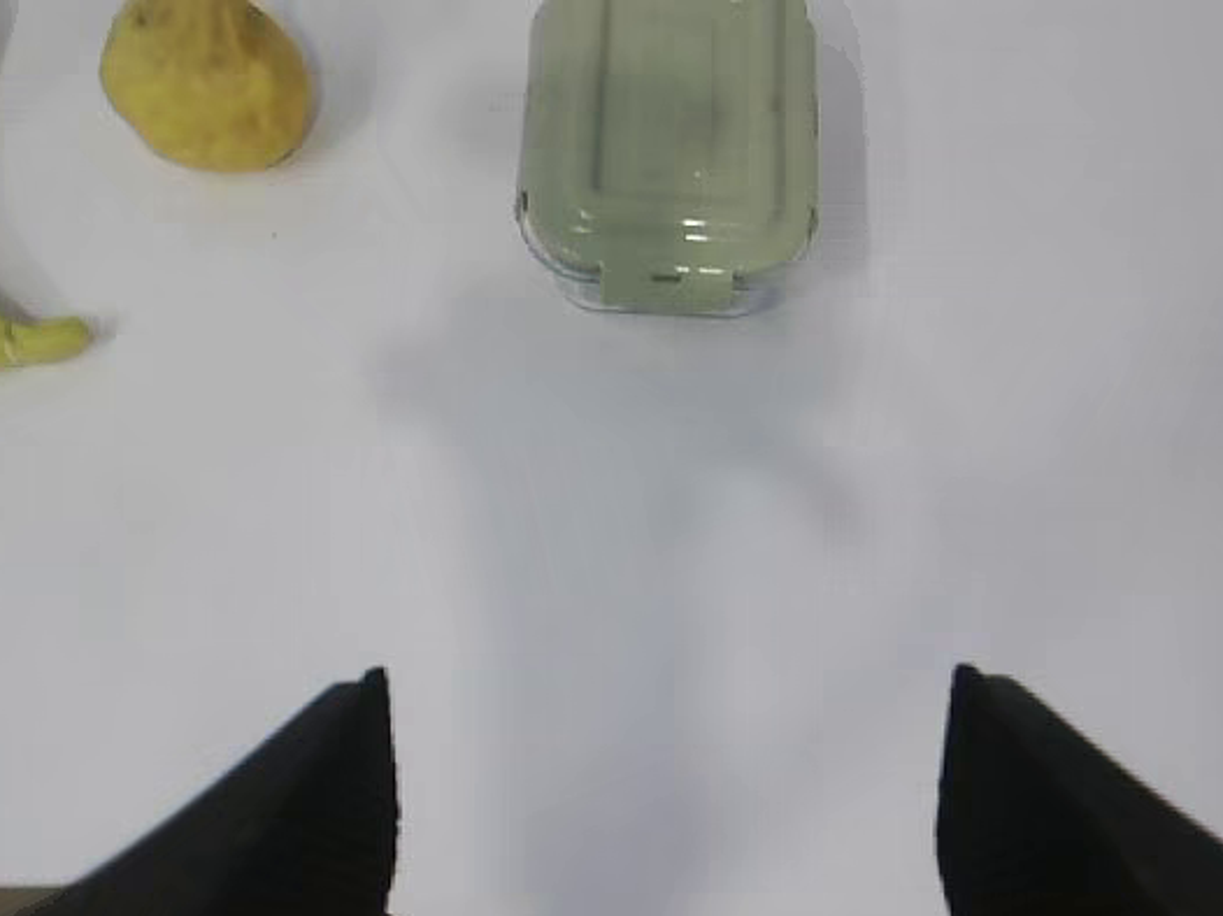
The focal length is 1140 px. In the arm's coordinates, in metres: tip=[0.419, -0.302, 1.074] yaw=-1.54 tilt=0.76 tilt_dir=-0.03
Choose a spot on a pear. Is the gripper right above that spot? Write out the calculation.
Pear: at (212, 82)
Spot straight below the gripper: (608, 860)
Offset right in the picture ≈ -0.143 m
Offset up in the picture ≈ 0.269 m
Picture right, in the arm's axes = (cos(yaw), sin(yaw)) = (cos(-1.54), sin(-1.54)) = (0.031, -1.000)
Picture up, in the arm's axes = (-sin(yaw), cos(yaw)) = (1.000, 0.031)
Move = offset right * picture right + offset up * picture up = -0.143 * (0.031, -1.000) + 0.269 * (1.000, 0.031) = (0.265, 0.151) m
New position = tip + move = (0.419, -0.302) + (0.265, 0.151) = (0.684, -0.151) m
Distance to move = sqrt(0.265^2 + 0.151^2) = 0.305 m
Lined up (within 0.02 m)? 0.305 >= 0.02, so no
